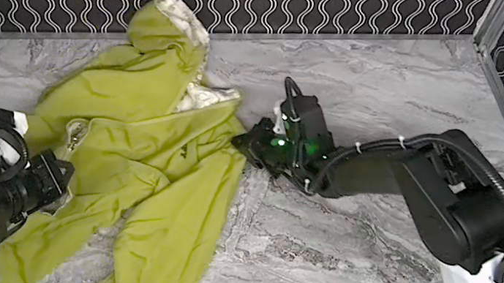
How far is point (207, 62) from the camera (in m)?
1.142
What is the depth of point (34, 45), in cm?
120.8
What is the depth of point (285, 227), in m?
0.947
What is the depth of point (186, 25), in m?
1.145
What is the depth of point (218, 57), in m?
1.187
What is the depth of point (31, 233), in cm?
91.1
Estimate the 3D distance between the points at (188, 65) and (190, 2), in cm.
17.5
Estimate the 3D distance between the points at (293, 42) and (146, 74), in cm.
35.8
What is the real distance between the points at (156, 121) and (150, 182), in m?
0.143
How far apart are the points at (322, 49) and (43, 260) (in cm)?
71.9
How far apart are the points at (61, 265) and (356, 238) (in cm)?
49.6
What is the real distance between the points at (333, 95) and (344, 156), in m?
0.394
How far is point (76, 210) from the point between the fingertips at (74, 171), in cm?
12.4
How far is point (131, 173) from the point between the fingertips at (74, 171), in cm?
13.5
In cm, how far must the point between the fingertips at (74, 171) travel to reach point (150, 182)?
15.7
